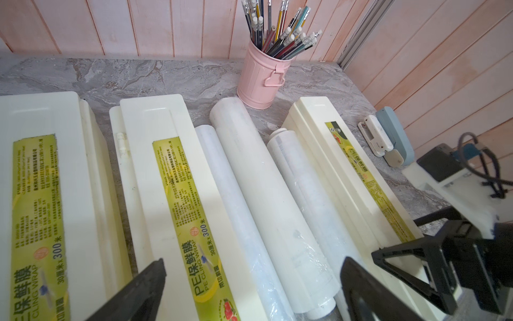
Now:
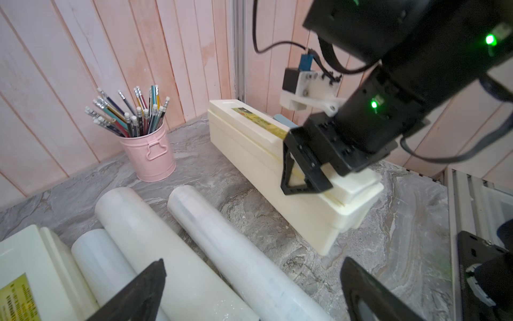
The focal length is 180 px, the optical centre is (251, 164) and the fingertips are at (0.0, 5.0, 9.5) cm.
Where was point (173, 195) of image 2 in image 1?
[277, 135]
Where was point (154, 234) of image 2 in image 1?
[264, 163]
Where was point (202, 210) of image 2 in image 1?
[303, 165]
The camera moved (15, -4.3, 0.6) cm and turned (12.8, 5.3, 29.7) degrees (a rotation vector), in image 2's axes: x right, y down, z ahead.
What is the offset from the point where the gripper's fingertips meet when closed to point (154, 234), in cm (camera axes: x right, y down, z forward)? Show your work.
Same point in image 1: (264, 163)
Lens distortion: small
With the camera's turn undone = (264, 163) rotated by (-12.8, -5.3, -29.7) degrees = (256, 200)
Parallax in x = 256 - 154 = 102 px
Pixels from centre = 256 - 251 = 5 px
Depth = (focal length * move right - pixels from centre * move ahead) / parallax = (180 * 15 - 5 * 0.6) / 102 = (2700 - 3) / 102 = 2697 / 102 = 26.4 cm
Right of the camera ≈ -14.3 cm
Down from the camera ≈ 9.7 cm
Offset = (right, down, depth) - fingertips = (-14.3, 9.7, 26.4) - (0.0, 5.0, 9.5) = (-14.3, 4.7, 16.9) cm
Between the fingers? no
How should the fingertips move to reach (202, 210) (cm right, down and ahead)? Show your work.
Same point in image 1: (303, 165)
Lens distortion: small
With the camera's turn undone = (303, 165) rotated by (-12.8, -5.3, -29.7) degrees = (290, 182)
Parallax in x = 290 - 202 = 88 px
Pixels from centre = 290 - 251 = 39 px
Depth = (focal length * move right - pixels from centre * move ahead) / parallax = (180 * 15 - 39 * 0.6) / 88 = (2700 - 23.4) / 88 = 2676.6 / 88 = 30.4 cm
Right of the camera ≈ -8.3 cm
Down from the camera ≈ 7.4 cm
Offset = (right, down, depth) - fingertips = (-8.3, 7.4, 30.4) - (0.0, 5.0, 9.5) = (-8.3, 2.4, 20.9) cm
Between the fingers? no
